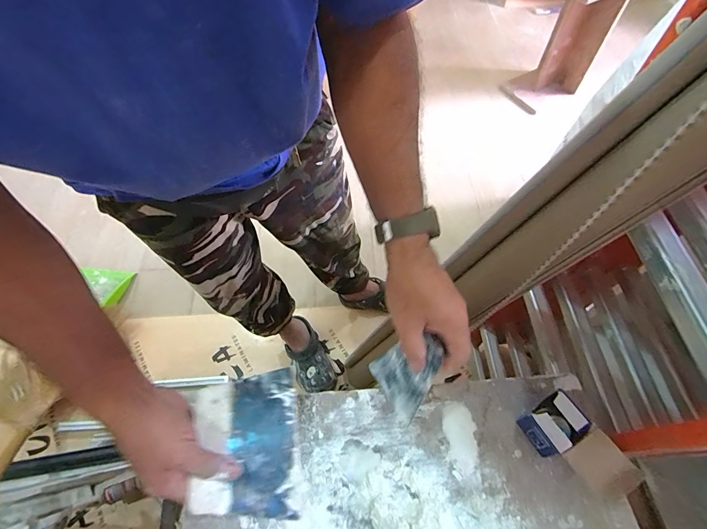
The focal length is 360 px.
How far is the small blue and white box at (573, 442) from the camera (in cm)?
37.3
